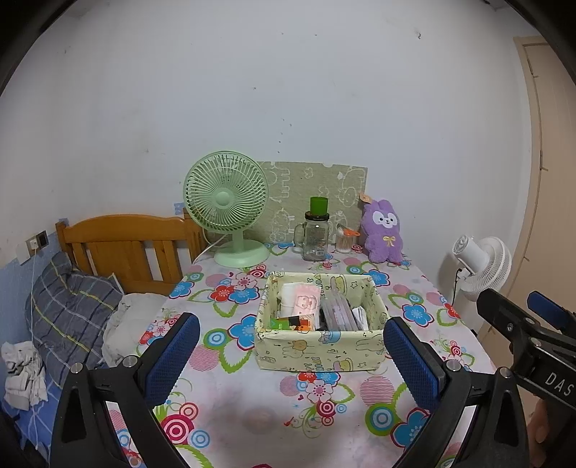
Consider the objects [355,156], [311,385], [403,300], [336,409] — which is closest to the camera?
[336,409]

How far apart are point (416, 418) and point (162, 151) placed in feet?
3.204

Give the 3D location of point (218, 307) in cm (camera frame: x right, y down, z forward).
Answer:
(-15.7, 12.3, 45.6)

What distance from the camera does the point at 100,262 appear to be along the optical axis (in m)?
0.781

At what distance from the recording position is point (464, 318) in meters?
1.047

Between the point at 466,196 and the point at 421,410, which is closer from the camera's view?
the point at 421,410

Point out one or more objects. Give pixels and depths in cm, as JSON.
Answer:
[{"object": "purple plush rabbit", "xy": [382, 232], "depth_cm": 65.5}, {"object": "pale green fabric box", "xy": [319, 349], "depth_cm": 28.3}, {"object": "wooden headboard", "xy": [126, 245], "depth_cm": 74.7}, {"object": "green desk fan", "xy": [230, 212], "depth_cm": 51.8}, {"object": "green lid", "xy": [319, 206], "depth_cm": 61.3}, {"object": "small orange-topped jar", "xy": [346, 242], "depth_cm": 71.3}]

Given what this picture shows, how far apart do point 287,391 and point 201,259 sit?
0.498 m

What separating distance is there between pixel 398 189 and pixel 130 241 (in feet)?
3.506

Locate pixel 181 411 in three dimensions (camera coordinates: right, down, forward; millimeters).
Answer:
(-157, 231, 229)

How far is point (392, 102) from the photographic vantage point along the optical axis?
583 mm

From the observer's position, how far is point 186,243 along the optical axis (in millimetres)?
781

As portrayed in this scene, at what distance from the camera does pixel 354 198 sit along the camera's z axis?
0.733m

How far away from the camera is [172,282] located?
0.825m

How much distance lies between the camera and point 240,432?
0.216 m

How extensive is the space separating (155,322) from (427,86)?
1.128 meters

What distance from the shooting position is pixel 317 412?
250mm

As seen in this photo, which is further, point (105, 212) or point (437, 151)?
point (105, 212)
